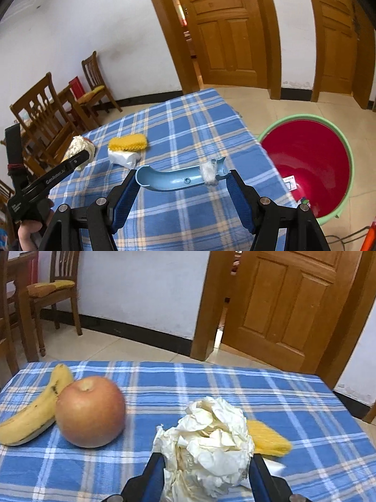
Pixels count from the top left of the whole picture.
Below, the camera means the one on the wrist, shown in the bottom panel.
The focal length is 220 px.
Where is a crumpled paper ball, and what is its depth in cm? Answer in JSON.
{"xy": [208, 448], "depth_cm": 10.6}
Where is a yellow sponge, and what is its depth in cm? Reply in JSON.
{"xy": [269, 441], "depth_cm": 20.5}
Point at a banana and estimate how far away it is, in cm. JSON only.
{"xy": [34, 416], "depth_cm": 17.0}
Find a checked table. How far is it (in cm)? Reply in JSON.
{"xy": [319, 416], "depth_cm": 31.6}
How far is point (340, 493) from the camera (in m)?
0.208
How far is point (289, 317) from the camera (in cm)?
138.2
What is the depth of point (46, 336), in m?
1.411
